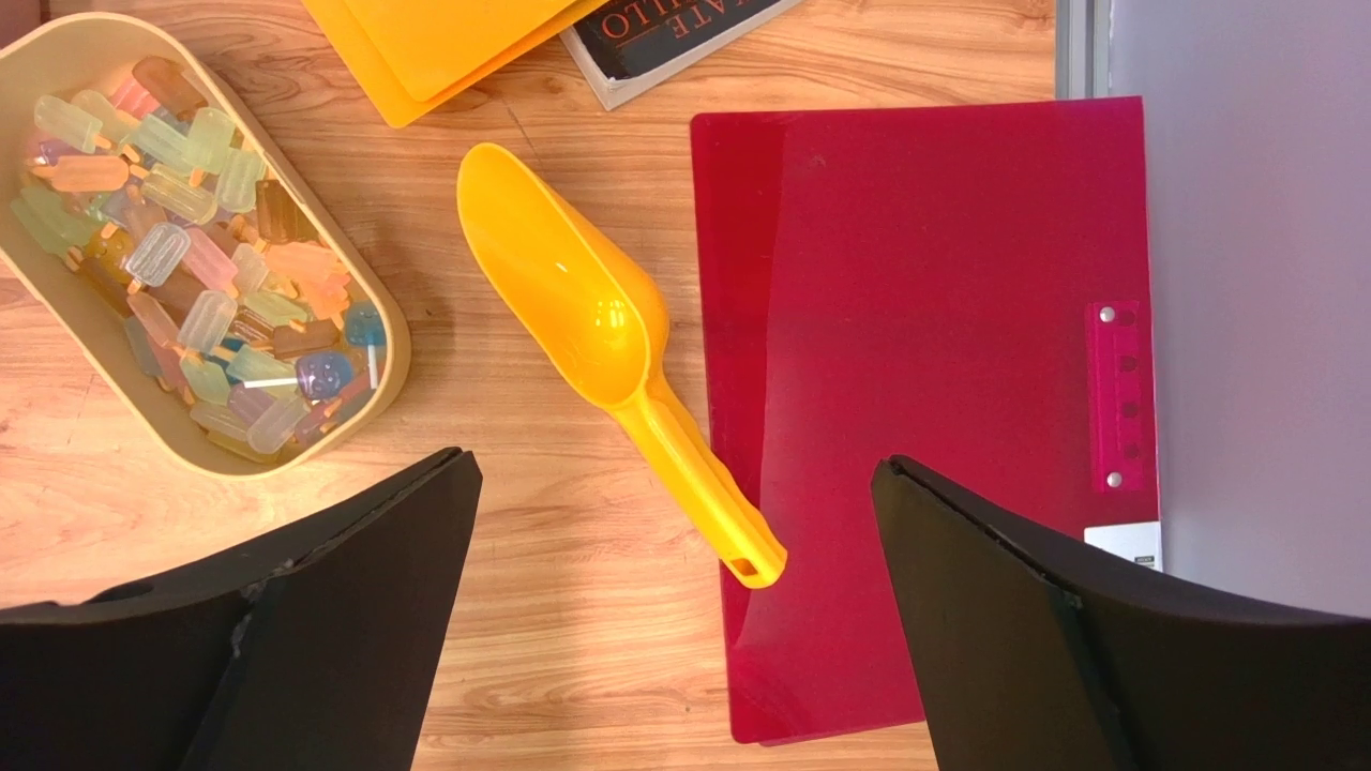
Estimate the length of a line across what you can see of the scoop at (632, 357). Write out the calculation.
Actual span ≈ 5.0 cm
Endpoints: (583, 398), (670, 328)
Span in the image = √((670 - 583)² + (398 - 328)²) = 112 px
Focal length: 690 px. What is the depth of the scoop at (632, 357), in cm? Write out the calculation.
Depth = focal length · actual span / span in the image = 690 · 5.0 / 112 = 30.8 cm
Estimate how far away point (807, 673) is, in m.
0.352
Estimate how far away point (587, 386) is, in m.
0.303
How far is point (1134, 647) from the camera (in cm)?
6.3
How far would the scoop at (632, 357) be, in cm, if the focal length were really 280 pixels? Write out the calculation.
Depth = focal length · actual span / span in the image = 280 · 5.0 / 112 = 12.5 cm
